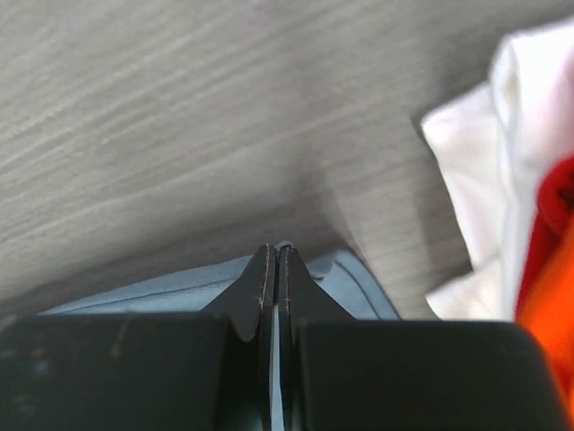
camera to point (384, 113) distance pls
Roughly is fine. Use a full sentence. Measured from the camera, point (384, 113) is 7in away.
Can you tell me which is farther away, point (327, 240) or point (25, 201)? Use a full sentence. Of point (327, 240) and point (25, 201), the one with the larger depth is point (25, 201).
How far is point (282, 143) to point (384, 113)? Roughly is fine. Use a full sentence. The distance separating point (282, 143) and point (384, 113) is roughly 2in.
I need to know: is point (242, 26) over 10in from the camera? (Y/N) N.
